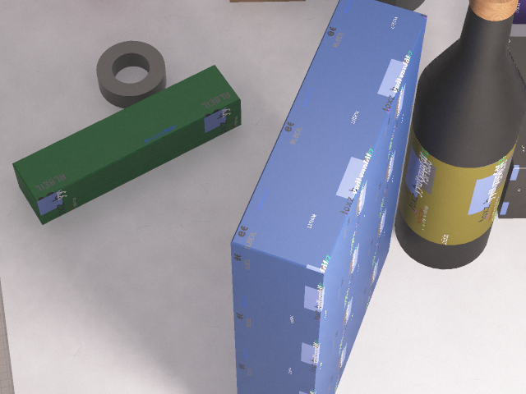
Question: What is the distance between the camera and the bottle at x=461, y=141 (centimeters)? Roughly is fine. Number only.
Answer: 91

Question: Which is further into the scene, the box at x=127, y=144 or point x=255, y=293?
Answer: box at x=127, y=144

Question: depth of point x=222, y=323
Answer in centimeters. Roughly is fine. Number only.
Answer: 104

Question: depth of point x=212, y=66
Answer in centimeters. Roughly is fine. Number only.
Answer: 112

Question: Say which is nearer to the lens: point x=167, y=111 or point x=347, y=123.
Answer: point x=347, y=123

